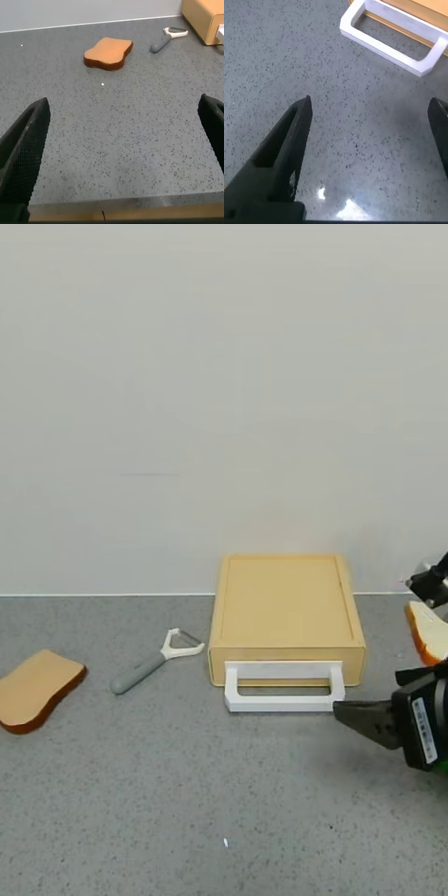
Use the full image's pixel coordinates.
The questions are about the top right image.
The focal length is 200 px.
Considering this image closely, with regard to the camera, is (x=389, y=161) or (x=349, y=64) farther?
(x=349, y=64)

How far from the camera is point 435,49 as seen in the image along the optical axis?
24.3 centimetres

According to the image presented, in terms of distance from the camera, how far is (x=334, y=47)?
328 mm

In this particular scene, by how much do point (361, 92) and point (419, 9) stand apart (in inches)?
5.13

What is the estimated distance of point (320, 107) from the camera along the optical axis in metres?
0.313

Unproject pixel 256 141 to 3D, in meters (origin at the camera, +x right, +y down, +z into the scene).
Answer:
(-0.123, 0.046, 0.328)

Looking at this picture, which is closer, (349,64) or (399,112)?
(399,112)

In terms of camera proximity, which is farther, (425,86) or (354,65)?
(354,65)

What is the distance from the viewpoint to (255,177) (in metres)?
0.075

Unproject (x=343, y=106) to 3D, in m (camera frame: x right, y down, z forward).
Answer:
(0.012, -0.008, 0.303)

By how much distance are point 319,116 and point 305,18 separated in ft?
0.575

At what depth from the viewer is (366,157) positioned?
0.279 metres

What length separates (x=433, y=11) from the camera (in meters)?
0.219

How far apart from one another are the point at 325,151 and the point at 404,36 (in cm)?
21.1

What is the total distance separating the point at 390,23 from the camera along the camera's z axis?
11.55 inches

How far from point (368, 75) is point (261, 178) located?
255 millimetres

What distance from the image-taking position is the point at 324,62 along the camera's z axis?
1.074 ft

